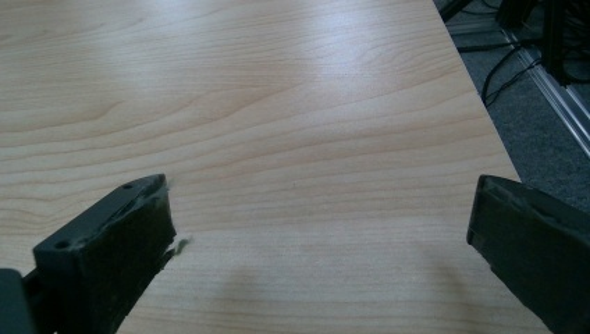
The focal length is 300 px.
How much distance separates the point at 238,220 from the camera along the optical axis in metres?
0.127

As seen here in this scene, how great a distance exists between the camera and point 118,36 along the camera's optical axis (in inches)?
8.93

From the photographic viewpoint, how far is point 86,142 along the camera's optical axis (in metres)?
0.165

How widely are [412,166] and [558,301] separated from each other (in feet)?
0.242

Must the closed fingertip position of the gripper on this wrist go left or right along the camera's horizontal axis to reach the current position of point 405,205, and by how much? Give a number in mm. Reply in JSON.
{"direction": "right", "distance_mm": 36}

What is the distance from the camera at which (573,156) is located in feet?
2.825

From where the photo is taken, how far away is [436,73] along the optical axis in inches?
6.38

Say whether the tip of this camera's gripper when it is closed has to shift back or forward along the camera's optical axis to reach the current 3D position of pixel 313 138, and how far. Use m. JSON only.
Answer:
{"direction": "forward", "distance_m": 0.034}

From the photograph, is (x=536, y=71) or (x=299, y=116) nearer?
(x=299, y=116)

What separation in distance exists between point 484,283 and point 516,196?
0.046 m

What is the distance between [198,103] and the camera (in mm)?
172

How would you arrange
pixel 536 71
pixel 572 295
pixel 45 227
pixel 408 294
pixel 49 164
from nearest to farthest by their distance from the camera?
pixel 572 295
pixel 408 294
pixel 45 227
pixel 49 164
pixel 536 71

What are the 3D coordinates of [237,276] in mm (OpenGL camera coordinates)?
(-22, -41, -114)

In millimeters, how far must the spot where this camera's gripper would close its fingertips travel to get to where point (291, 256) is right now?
30

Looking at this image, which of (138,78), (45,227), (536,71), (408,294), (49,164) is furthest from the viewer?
(536,71)

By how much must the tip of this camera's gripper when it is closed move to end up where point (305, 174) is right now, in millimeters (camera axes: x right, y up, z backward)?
(-4, 3, -23)

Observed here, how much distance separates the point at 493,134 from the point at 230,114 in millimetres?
128

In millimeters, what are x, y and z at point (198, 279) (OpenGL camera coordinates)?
(-37, -43, -115)

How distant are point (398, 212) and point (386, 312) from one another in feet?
0.124

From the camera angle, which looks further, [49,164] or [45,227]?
[49,164]

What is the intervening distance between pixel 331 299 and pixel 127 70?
191 mm

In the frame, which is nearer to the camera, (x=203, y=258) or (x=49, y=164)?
(x=203, y=258)

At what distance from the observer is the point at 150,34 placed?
223 millimetres

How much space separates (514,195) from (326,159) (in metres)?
0.078

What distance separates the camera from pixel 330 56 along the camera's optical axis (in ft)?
0.595

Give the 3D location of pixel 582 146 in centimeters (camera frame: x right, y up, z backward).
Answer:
(83.6, 5.7, -87.3)

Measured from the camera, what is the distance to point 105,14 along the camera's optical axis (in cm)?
25.1
